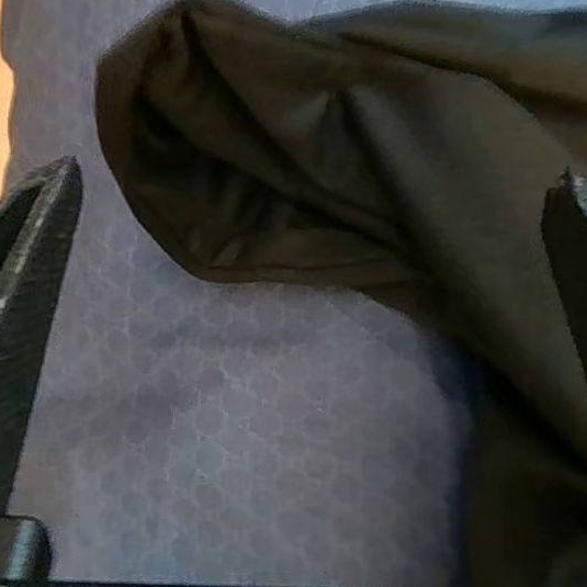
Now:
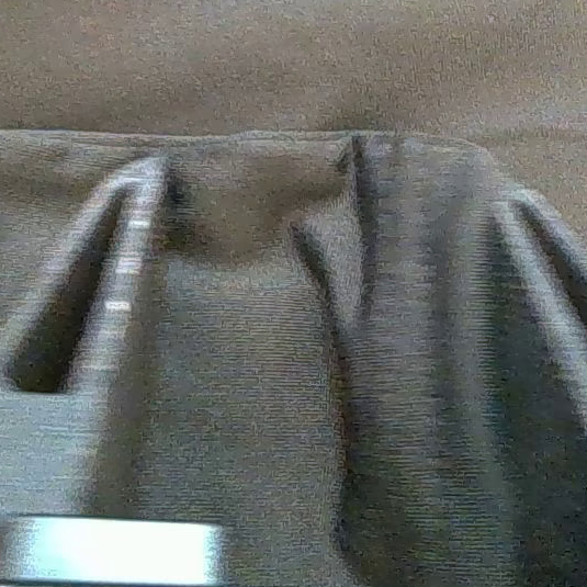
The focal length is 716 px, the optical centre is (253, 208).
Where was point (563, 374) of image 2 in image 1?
on the gripper
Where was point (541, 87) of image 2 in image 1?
out of view
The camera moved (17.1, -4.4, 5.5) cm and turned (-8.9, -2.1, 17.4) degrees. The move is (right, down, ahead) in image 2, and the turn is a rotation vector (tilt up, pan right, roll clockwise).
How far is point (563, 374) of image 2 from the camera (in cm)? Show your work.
Match in image 1: it moves with the camera, so can't triangulate
Depth ≈ 9.0 cm
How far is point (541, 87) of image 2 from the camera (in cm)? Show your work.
Match in image 1: out of view, so can't triangulate
Depth ≈ 14.4 cm
